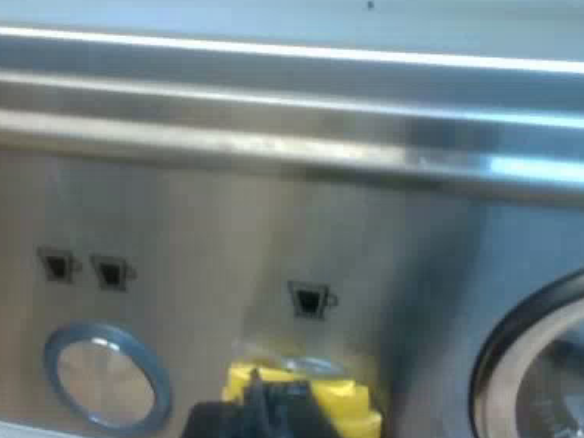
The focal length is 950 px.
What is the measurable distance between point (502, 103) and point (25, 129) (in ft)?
0.186

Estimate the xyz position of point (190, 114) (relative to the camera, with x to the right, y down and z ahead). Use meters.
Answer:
(-0.012, -0.012, 0.110)

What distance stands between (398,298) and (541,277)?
0.017 m

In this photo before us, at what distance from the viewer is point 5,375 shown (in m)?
0.141

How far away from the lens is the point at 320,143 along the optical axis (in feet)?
0.352

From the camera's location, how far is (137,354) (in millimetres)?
131

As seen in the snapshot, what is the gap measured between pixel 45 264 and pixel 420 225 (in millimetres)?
51

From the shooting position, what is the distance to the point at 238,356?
126 mm

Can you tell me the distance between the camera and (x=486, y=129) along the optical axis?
102 mm

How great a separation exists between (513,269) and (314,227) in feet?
0.076

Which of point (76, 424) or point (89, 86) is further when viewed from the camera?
point (76, 424)

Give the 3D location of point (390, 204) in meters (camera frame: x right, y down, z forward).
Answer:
(0.011, -0.002, 0.108)

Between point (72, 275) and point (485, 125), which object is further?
point (72, 275)

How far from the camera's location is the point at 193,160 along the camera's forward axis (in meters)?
0.112

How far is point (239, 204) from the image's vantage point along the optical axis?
114mm

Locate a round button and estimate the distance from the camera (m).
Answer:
(104, 378), 0.135 m

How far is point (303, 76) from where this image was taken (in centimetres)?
10.5
